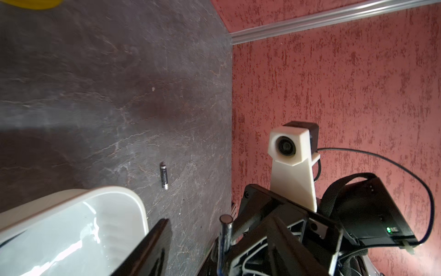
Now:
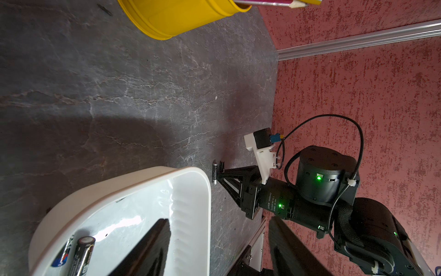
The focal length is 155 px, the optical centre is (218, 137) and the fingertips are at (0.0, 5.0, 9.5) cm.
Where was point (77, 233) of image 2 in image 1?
out of view
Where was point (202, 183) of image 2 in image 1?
[129, 202]
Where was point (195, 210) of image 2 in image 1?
[128, 233]
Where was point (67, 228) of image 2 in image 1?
out of view
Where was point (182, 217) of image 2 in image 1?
[115, 243]
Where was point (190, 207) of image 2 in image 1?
[123, 230]
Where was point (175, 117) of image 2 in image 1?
[85, 120]
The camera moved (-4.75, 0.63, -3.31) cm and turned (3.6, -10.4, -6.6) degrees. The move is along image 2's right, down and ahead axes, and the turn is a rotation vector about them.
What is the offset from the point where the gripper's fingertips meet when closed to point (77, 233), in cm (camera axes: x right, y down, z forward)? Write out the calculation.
In image 1: out of view, so can't triangulate
Estimated depth ≈ 14.3 cm
Right of the camera ≈ -13.1 cm
Down from the camera ≈ 8.4 cm
From the fingertips = (right, down, depth) - fingertips = (-13.1, 8.4, 14.3) - (0.0, 5.0, 9.5) = (-13.1, 3.4, 4.8) cm
Between the fingers? no
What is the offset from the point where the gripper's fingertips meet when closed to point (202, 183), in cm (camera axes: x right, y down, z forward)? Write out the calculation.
In image 1: (129, 202)
Lens distortion: small
Corrected for the turn = (129, 202) rotated by (-3.6, 10.4, 6.6) degrees = (155, 199)
Shift in x = 155 - 202 = -47 px
Pixels from centre = 155 - 218 = -63 px
Depth = (focal length * move right - pixels from centre * move ahead) / shift = (155 * (-4.75) - (-63) * (-3.31)) / (-47) = (-736.25 - 208.53) / (-47) = -944.78 / (-47) = 20.1 cm
Right of the camera ≈ -2.2 cm
Down from the camera ≈ 5.7 cm
From the fingertips = (right, down, depth) - fingertips = (-2.2, 5.7, 20.1) - (0.0, 5.0, 9.5) = (-2.2, 0.7, 10.6) cm
Between the fingers? no
